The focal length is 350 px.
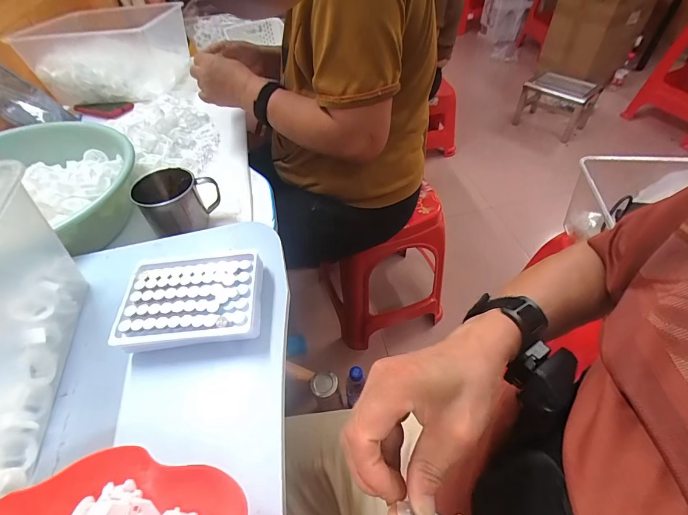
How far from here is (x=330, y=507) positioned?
372 millimetres

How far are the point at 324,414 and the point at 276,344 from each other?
0.540 ft

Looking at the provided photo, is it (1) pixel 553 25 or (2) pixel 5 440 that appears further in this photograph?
(1) pixel 553 25

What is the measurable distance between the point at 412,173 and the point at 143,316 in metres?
0.507

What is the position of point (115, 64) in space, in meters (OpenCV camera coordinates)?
(-0.511, -0.433, 0.785)

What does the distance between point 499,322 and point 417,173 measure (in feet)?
1.479

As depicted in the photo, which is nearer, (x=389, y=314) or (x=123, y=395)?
(x=123, y=395)

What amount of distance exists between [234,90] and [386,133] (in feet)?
0.812

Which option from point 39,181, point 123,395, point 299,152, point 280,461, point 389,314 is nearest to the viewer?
point 280,461

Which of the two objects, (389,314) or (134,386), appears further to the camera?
(389,314)

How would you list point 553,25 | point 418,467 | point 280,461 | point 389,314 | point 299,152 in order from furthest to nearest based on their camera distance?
1. point 553,25
2. point 389,314
3. point 299,152
4. point 280,461
5. point 418,467

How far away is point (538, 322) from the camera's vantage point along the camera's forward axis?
0.963 feet

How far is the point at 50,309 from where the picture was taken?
0.333 meters

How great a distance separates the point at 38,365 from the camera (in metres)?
0.308

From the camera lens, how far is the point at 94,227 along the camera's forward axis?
464 mm

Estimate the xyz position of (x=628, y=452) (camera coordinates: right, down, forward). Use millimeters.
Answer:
(166, 114, 204)

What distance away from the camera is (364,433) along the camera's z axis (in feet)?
0.679

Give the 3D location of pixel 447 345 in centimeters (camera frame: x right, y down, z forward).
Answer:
(7.7, 6.6, 26.1)

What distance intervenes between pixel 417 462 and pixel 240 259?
25.0 centimetres

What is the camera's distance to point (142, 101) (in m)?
0.767

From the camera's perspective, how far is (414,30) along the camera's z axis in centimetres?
52.9

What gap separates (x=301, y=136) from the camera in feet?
1.729

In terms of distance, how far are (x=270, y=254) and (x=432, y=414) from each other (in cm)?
24.7
